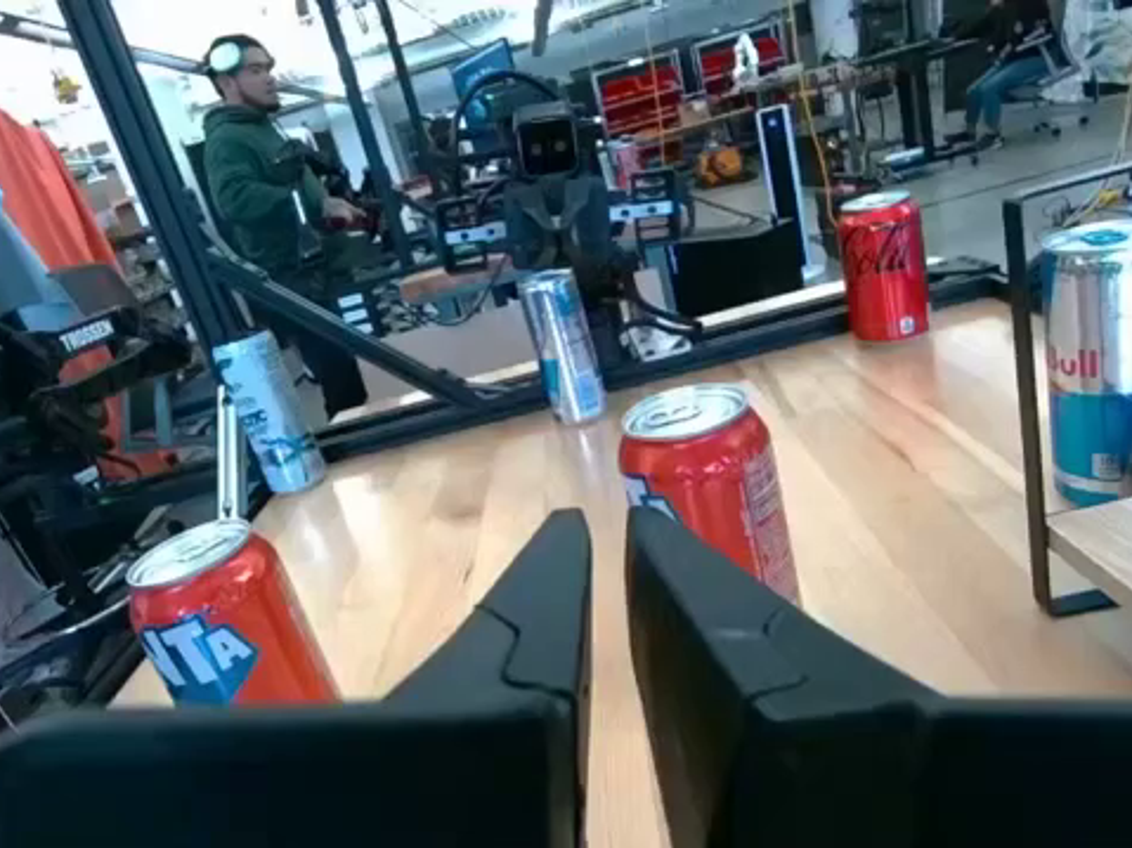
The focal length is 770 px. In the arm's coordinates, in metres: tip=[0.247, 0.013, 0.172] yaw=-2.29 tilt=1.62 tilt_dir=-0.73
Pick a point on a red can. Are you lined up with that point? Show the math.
Red can: at (218, 617)
Going straight down, the gripper lands: below the image
Offset right in the image ≈ -0.163 m
Offset up in the image ≈ 0.175 m
Image right, in the arm's axes = (cos(yaw), sin(yaw)) = (cos(-2.29), sin(-2.29)) = (-0.659, -0.752)
Image up, in the arm's axes = (-sin(yaw), cos(yaw)) = (0.752, -0.659)
Move = offset right × image right + offset up × image up = -0.163 × (-0.659, -0.752) + 0.175 × (0.752, -0.659) = (0.239, 0.007) m
New position = tip + move = (0.247, 0.013) + (0.239, 0.007) = (0.486, 0.020) m
Length of the move = √(0.239² + 0.007²) = 0.239 m
Lined up (within 0.02 m)? 0.239 ≥ 0.02, so no
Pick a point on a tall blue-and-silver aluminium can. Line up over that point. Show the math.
Tall blue-and-silver aluminium can: at (1111, 294)
Going straight down, the gripper lands: below the image
Offset right in the image ≈ 0.206 m
Offset up in the image ≈ 0.193 m
Image right, in the arm's axes = (cos(yaw), sin(yaw)) = (cos(-2.29), sin(-2.29)) = (-0.659, -0.752)
Image up, in the arm's axes = (-sin(yaw), cos(yaw)) = (0.752, -0.659)
Move = offset right × image right + offset up × image up = 0.206 × (-0.659, -0.752) + 0.193 × (0.752, -0.659) = (0.009, -0.282) m
New position = tip + move = (0.247, 0.013) + (0.009, -0.282) = (0.256, -0.269) m
Length of the move = √(0.009² + (-0.282)²) = 0.282 m
Already lined up (within 0.02 m)? 0.282 ≥ 0.02, so no
